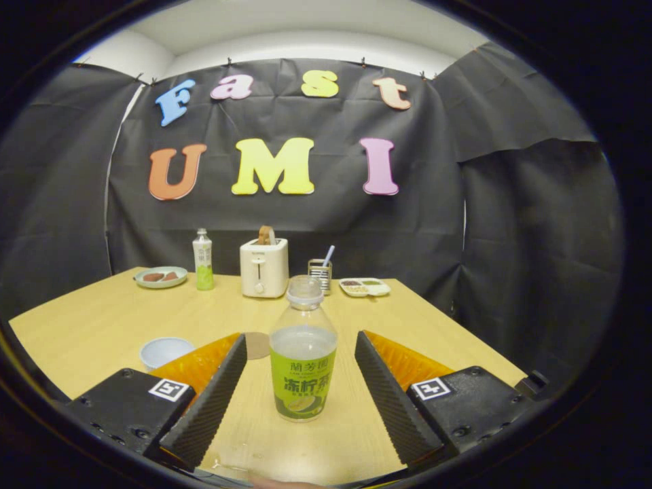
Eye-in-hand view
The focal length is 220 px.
So how far away from us is the divided white dish located at x=365, y=287 in this picture (inches)?
about 26.1 in
Does the round brown coaster located at x=257, y=343 lie farther from the camera than the spot at pixel x=238, y=318? Answer yes or no.
no
Can you see whether the spot at pixel x=402, y=295 or the white toaster located at x=263, y=266 is farther from the camera?
the spot at pixel x=402, y=295
What is the depth separation between the spot at pixel x=360, y=320 and the spot at pixel x=149, y=126, the farther of the two (inches)?
about 9.5 in
Under 10 in from the camera, the spot at pixel x=312, y=153? Answer yes or no.
no
What's the camera depth reading for the spot at pixel x=447, y=260 (inches)?
about 35.9 in
Quick one: depth of the spot at pixel x=314, y=122 (inches)?
about 33.1 in
